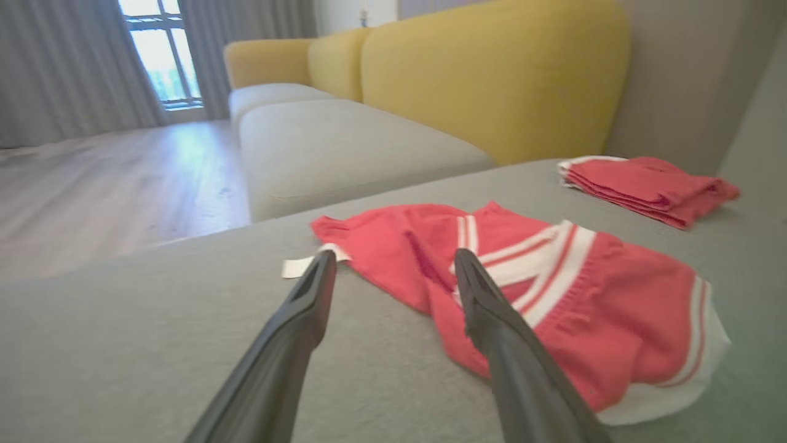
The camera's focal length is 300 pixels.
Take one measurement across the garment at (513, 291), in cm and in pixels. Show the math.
True size: about 31.0 cm
Edges: (320, 218), (714, 368)
Apparent size = sqrt((714 - 320)^2 + (368 - 218)^2) = 422 px
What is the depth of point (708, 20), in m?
0.566
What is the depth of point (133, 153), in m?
2.088
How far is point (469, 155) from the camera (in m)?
0.721
